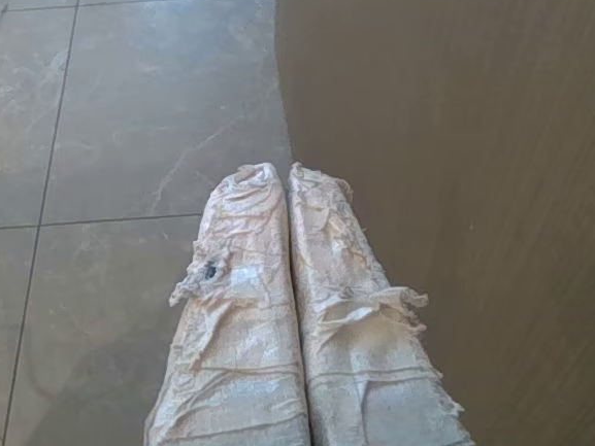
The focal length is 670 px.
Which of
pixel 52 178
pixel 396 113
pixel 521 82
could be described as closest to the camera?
pixel 521 82

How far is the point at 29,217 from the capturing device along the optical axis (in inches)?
38.76

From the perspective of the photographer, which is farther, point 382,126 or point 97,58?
point 97,58

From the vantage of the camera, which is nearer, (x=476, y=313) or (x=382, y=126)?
(x=476, y=313)

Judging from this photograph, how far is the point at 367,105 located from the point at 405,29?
11.7 centimetres

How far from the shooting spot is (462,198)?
369mm

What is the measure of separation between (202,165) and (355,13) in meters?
0.542

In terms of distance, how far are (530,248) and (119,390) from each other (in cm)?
63.6

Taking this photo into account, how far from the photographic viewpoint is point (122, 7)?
1368mm

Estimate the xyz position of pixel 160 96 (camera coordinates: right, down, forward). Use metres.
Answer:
(-0.250, -0.228, 1.183)

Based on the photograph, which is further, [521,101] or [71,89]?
[71,89]

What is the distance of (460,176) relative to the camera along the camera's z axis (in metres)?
0.371

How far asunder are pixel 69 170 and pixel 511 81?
2.893ft

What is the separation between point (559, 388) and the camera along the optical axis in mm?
282

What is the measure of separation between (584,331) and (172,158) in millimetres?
889

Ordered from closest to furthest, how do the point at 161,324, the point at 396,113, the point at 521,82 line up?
the point at 521,82 < the point at 396,113 < the point at 161,324

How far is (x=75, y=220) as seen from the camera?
0.983 meters

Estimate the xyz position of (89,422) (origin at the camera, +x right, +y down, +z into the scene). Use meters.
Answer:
(-0.252, 0.241, 0.778)

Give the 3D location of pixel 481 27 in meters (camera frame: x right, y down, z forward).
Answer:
(0.086, -0.094, 0.330)

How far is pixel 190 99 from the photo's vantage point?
3.876 feet

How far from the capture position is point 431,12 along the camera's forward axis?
39.4cm

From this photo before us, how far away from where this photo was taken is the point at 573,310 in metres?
0.266

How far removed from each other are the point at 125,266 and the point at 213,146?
0.898 feet
